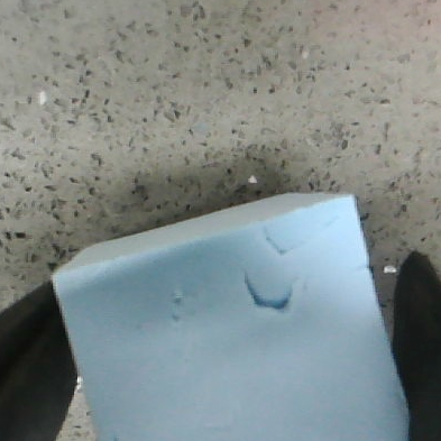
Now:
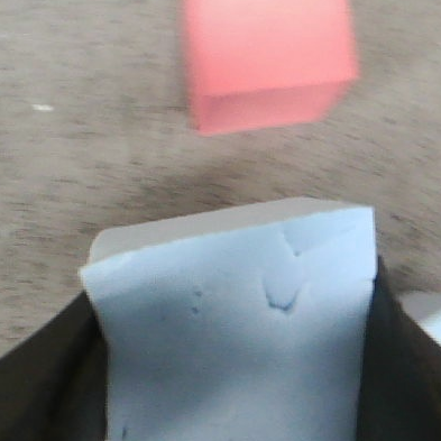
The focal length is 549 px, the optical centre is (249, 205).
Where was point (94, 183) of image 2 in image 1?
[186, 40]
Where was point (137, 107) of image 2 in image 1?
out of view
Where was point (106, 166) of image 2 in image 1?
[206, 15]
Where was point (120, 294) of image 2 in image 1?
moved
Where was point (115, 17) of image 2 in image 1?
out of view
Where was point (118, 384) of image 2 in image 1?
moved
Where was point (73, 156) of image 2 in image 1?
out of view
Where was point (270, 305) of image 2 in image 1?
moved
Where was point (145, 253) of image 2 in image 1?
moved
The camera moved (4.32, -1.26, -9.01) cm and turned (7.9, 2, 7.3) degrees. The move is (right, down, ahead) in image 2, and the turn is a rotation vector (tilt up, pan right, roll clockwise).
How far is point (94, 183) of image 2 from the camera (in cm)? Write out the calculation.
Match in image 1: (186, 40)
Lens distortion: small
Without the rotation = (186, 40) rotated by (-7.9, -2, -7.3) degrees = (153, 129)
Parallax in x = 153 - 94 = 59 px
Pixels from centre = 153 - 249 = -96 px
Depth = (focal length * move right - pixels from centre * move ahead) / parallax = (549 * 4.32 - (-96) * (-9.01)) / 59 = (2371.68 - 864.96) / 59 = 1506.72 / 59 = 25.5 cm
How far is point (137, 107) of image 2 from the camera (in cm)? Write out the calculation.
Match in image 1: out of view, so can't triangulate
Estimated depth: about 26.4 cm
